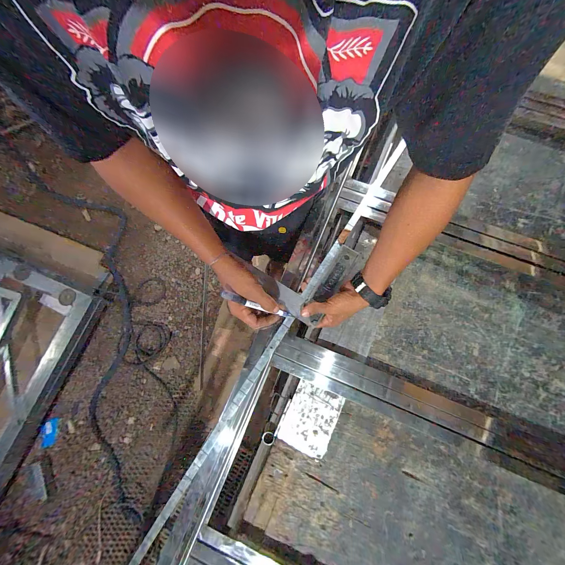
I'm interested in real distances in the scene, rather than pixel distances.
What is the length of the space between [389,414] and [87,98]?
64.1 centimetres

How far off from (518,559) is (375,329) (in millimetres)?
490

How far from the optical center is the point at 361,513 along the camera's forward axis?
0.48 metres

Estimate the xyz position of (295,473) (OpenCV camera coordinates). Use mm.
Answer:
(27, 386, 491)

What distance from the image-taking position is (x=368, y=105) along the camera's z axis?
0.24m

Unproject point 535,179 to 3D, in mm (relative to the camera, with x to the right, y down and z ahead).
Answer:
(621, -253, 597)

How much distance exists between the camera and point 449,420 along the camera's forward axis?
497 millimetres

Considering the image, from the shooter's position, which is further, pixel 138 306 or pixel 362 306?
pixel 138 306

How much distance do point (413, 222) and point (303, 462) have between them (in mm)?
498

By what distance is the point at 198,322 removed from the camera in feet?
4.35

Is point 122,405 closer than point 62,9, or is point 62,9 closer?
point 62,9

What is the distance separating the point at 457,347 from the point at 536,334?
0.17 m

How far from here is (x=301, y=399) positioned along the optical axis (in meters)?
0.52

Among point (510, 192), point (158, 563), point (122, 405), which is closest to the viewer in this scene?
point (158, 563)

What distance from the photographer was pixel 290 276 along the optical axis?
1.717ft

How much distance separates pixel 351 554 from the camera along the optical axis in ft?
1.52

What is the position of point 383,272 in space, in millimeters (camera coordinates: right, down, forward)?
(169, -17, 408)

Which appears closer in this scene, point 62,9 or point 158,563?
point 62,9

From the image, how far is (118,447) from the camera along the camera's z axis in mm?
1232

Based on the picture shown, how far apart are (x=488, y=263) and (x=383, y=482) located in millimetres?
521

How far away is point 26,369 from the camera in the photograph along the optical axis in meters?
1.29

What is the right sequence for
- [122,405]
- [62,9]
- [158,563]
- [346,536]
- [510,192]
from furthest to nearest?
[122,405] > [510,192] > [346,536] > [158,563] > [62,9]

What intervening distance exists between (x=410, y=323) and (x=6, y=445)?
62.35 inches
